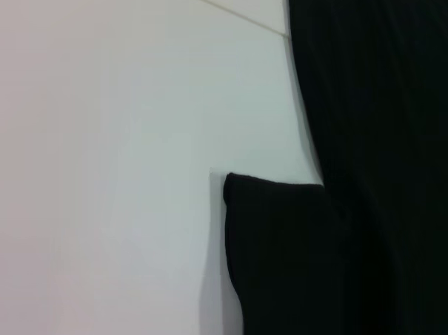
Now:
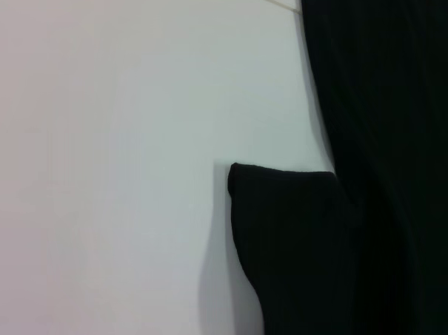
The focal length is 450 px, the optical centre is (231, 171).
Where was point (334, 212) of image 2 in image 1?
[323, 221]
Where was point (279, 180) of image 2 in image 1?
[271, 190]
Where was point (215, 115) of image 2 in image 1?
[211, 129]
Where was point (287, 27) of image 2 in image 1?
[277, 50]
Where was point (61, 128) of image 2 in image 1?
[68, 137]
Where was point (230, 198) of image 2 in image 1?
[225, 206]
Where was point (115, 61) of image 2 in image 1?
[117, 77]
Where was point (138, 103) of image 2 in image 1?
[139, 116]
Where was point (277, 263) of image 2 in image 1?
[270, 268]
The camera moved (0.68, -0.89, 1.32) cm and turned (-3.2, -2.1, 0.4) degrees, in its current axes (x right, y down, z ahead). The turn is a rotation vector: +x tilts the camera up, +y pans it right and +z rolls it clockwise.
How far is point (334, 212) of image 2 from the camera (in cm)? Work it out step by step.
Same point in image 1: (323, 221)
Lens distortion: small
With the camera's turn undone = (323, 221) rotated by (3.2, 2.1, -0.4) degrees = (340, 195)
Parallax in y = 195 - 212 = -17 px
Pixels from centre = 195 - 171 = 24 px
Depth = (focal length * move down - pixels from centre * move ahead) / parallax = (450 * (-0.89) - 24 * 1.32) / (-17) = (-400.5 - 31.68) / (-17) = -432.18 / (-17) = 25.4 cm
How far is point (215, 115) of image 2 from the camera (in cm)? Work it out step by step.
Same point in image 1: (211, 129)
Lens distortion: small
With the camera's turn undone = (211, 129) rotated by (3.2, 2.1, -0.4) degrees = (227, 104)
Parallax in x = 227 - 215 = 12 px
Pixels from centre = 227 - 231 = -4 px
Depth = (focal length * move right - pixels from centre * move ahead) / parallax = (450 * 0.68 - (-4) * 1.32) / 12 = (306 - (-5.28)) / 12 = 311.28 / 12 = 25.9 cm
